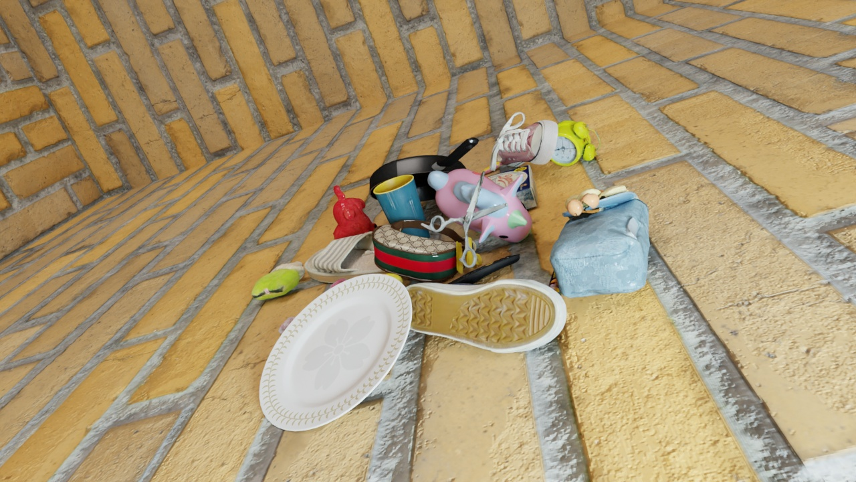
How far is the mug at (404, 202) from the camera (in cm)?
113.0
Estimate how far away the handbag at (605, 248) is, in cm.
79.2
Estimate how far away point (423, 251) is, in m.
0.973
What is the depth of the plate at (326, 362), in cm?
80.8
